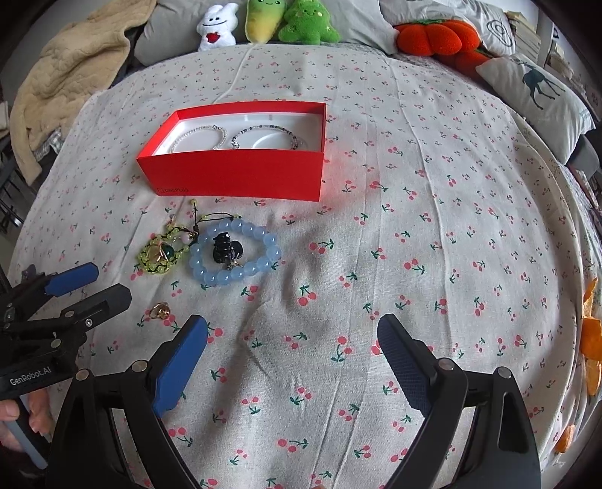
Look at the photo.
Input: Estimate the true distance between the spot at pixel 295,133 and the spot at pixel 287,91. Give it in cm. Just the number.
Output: 17.2
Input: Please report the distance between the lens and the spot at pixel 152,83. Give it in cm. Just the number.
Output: 34.5
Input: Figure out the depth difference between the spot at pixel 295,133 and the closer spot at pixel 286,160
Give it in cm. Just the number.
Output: 3.7
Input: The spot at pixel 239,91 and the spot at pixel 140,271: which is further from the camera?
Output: spot at pixel 239,91
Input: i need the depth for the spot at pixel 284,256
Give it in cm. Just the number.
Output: 18.4
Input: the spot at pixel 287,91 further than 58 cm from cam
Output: No
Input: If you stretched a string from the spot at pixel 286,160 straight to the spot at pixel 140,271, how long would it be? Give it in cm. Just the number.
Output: 16.2
